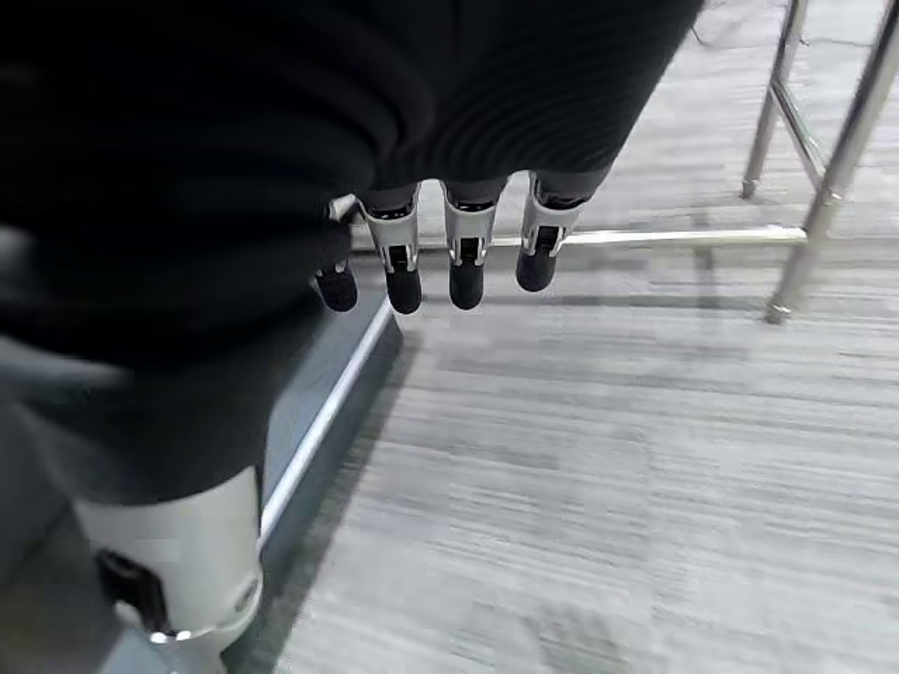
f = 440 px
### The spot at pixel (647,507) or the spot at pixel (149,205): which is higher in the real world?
The spot at pixel (149,205)

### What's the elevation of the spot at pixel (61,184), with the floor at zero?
About 61 centimeters

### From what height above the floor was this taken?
About 62 centimeters

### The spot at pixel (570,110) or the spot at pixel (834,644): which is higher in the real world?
The spot at pixel (570,110)

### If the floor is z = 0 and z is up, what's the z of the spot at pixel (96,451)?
About 58 centimeters

